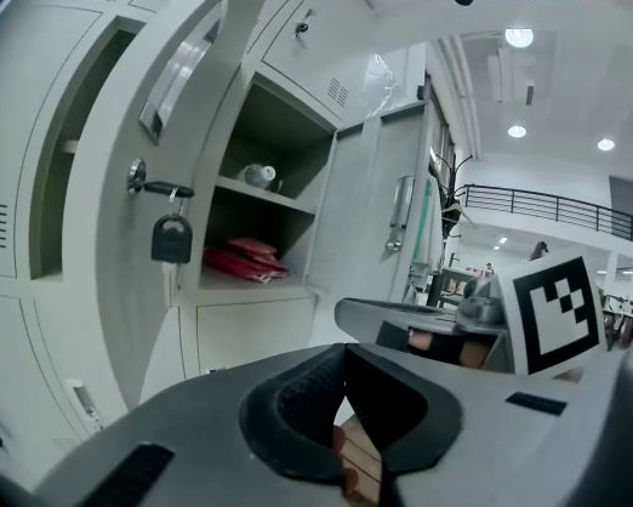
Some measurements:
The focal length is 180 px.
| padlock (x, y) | x=171, y=239 |
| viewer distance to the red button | Not in this picture. |
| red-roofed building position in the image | Not in this picture. |
